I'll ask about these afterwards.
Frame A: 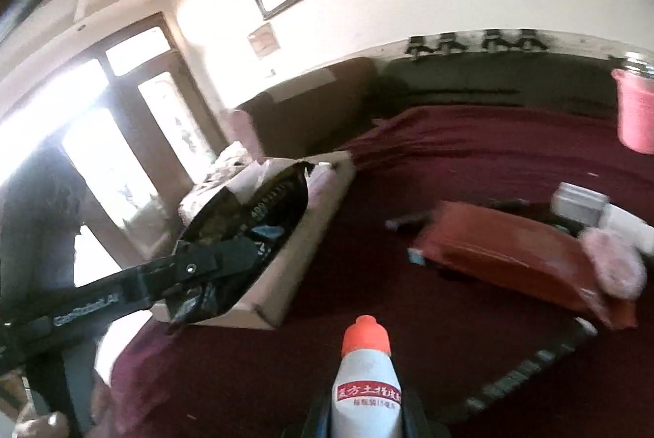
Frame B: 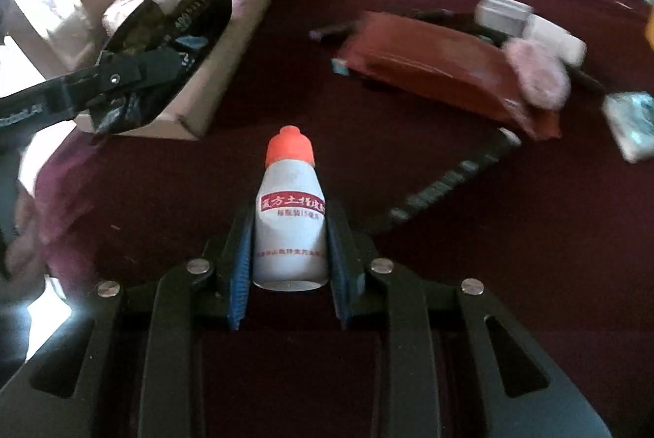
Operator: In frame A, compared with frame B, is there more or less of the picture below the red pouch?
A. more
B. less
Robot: B.
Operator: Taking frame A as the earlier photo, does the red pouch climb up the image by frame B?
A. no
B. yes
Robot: B.
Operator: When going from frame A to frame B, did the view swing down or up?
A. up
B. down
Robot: B.
